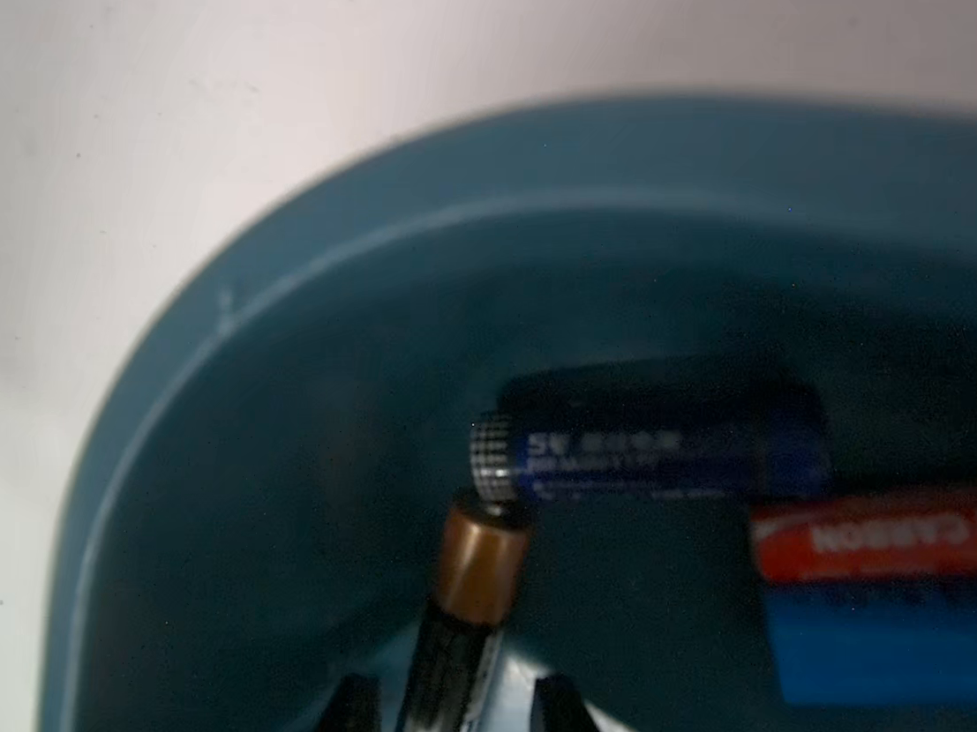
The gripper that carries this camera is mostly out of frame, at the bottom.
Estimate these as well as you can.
the black-and-copper battery near (488, 530) sideways distance from gripper: right 7 mm
offset from gripper axis to the blue battery near (747, 445): right 39 mm; up 46 mm
forward gap from the gripper tips along the tool axis to the black-and-copper battery near (488, 530): 9 mm
the blue battery near (747, 445) depth value: 76 mm
